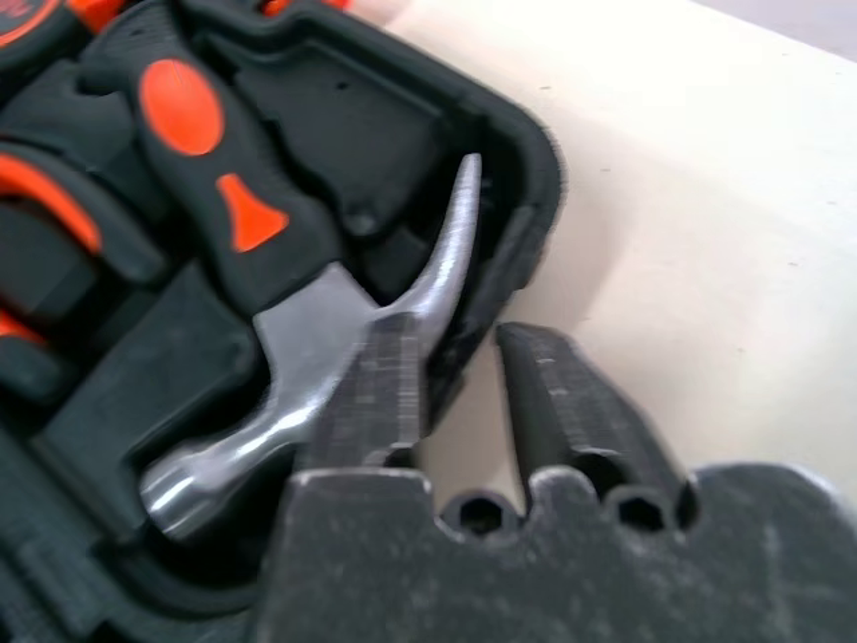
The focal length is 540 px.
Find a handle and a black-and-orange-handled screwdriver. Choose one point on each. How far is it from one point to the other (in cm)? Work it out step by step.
Handle: at (269, 237), depth ≈ 12.9 cm
Black-and-orange-handled screwdriver: at (34, 374), depth ≈ 12.0 cm
Difference in the image plane ≈ 6.1 cm
Depth difference = 12.9 − 12.0 = 0.9 cm
Distance = √(difference in the image plane² + depth difference²) = √(6.1² + 0.9²) = 6.2 cm
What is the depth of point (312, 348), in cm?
11.7
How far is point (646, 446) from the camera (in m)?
0.068
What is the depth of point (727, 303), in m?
0.119
